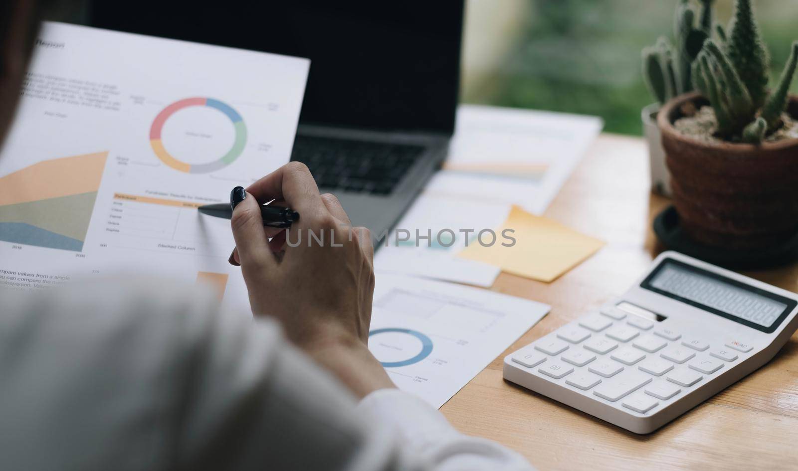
est. distance the calculator keypad @ (626, 359) to the yellow sticky note @ (534, 247): 184 mm
gripper opening for the black pen: 11 mm
the yellow sticky note @ (534, 247) distance from lens: 806 mm
the document on desk @ (442, 331) camera depth: 697 mm
more distant: the laptop keyboard or the calculator keypad @ (626, 359): The laptop keyboard
estimated depth of the black pen: 625 mm
